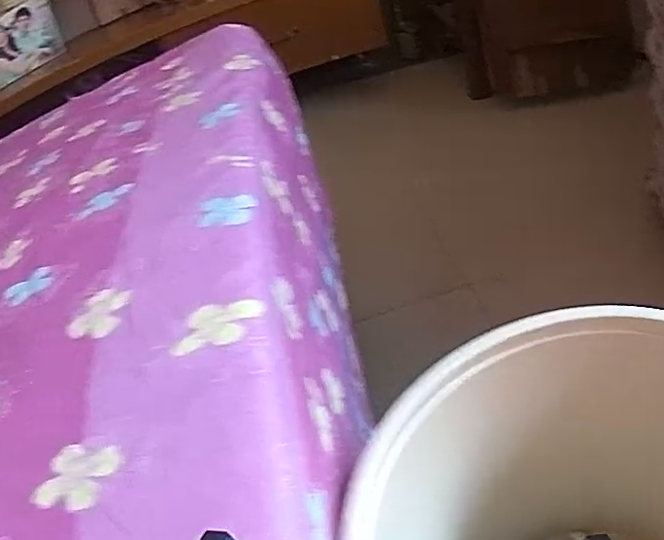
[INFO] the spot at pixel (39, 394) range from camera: 27.2 cm.
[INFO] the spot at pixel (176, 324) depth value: 28.0 cm.
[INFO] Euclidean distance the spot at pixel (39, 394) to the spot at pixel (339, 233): 85.7 cm.
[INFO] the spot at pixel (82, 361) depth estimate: 28.1 cm.
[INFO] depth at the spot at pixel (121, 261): 34.4 cm.
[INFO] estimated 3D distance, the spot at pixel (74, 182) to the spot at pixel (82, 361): 25.6 cm.
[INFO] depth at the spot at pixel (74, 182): 48.4 cm.
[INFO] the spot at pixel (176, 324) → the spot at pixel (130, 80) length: 54.1 cm.
